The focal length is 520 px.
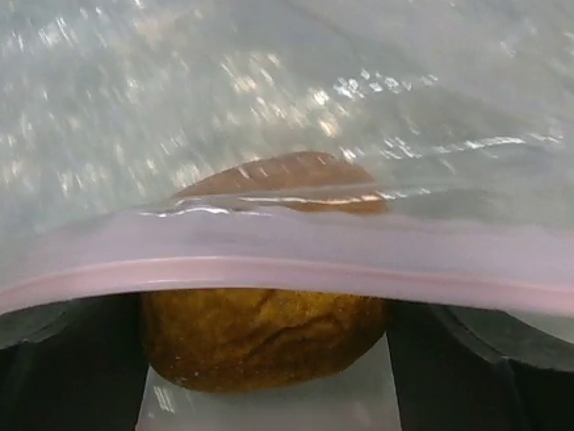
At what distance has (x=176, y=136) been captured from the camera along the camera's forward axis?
0.161 m

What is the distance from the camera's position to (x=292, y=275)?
0.124 metres

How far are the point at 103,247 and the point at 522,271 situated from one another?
122mm

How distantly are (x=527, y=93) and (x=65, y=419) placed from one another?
15.5 centimetres

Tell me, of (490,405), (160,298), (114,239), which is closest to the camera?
(490,405)

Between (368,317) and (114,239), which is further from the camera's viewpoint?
(114,239)

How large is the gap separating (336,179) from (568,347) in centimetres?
8.4

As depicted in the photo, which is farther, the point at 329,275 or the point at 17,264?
the point at 17,264

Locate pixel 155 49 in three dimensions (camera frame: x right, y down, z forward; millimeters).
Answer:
(-42, -53, 163)

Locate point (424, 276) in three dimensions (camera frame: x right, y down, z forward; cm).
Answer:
(3.0, 1.3, 11.2)

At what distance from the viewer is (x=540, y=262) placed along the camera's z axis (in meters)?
0.157

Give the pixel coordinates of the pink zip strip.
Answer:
(451,263)

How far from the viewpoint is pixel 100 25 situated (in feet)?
0.535

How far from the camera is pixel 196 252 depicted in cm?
13.1

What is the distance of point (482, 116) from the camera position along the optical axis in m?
0.162

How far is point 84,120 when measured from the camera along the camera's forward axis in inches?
6.34

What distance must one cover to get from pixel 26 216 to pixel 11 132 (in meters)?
0.027

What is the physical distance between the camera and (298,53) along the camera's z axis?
163mm

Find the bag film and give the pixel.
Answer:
(254, 72)
